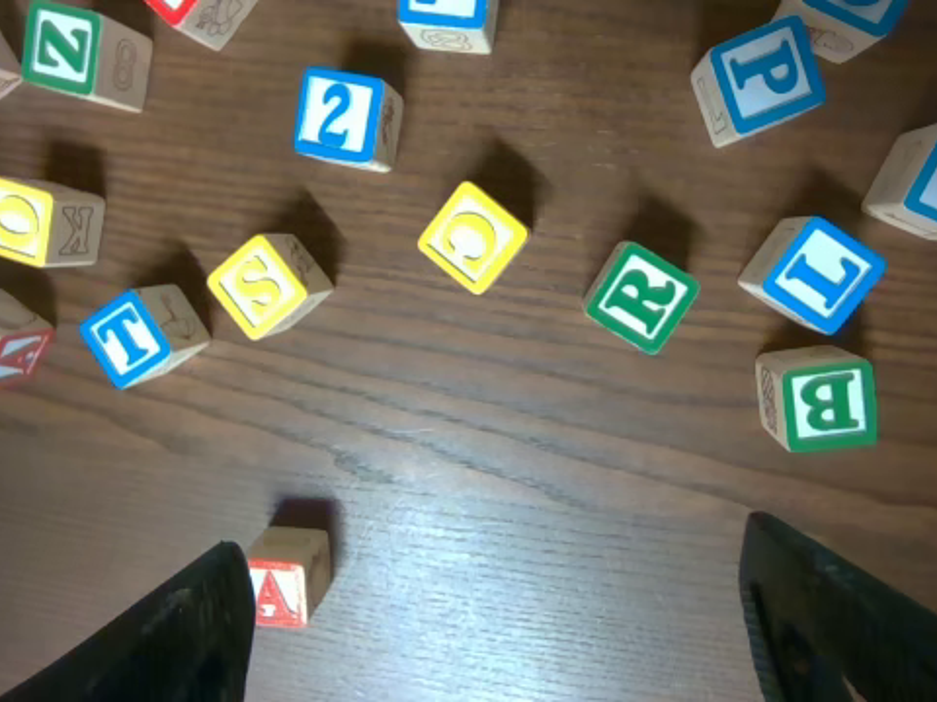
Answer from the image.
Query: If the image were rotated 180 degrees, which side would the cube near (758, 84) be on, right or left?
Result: left
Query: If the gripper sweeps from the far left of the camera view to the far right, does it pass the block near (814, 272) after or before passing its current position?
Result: after
